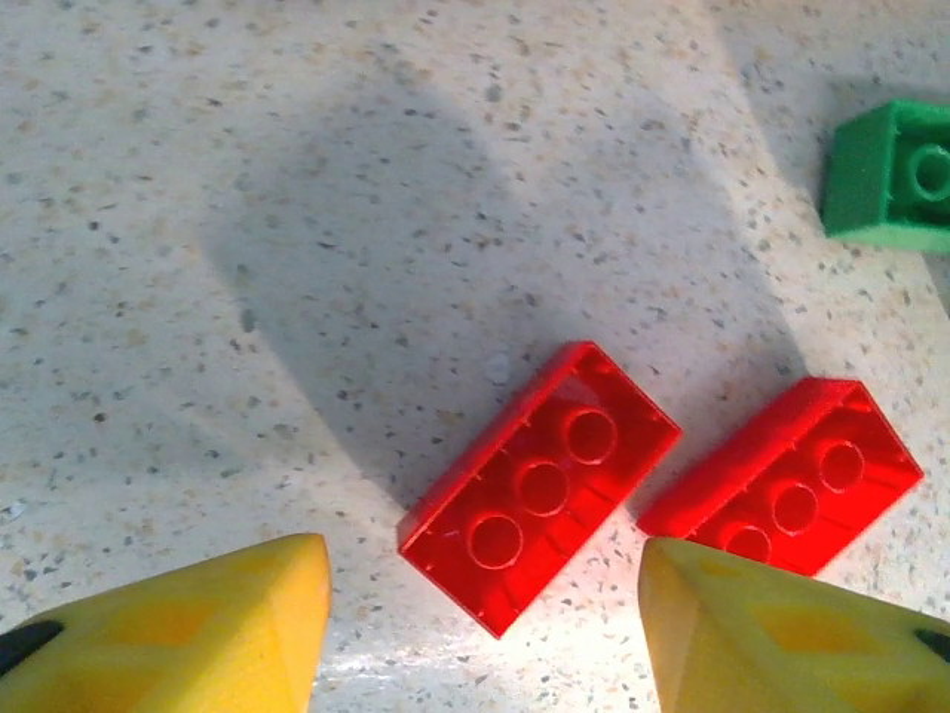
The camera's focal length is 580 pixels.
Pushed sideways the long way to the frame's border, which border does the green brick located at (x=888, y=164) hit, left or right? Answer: left
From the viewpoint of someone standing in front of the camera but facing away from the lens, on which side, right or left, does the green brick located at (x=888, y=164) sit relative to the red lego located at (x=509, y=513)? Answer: right
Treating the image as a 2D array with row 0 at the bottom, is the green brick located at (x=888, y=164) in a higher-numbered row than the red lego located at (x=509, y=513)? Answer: yes
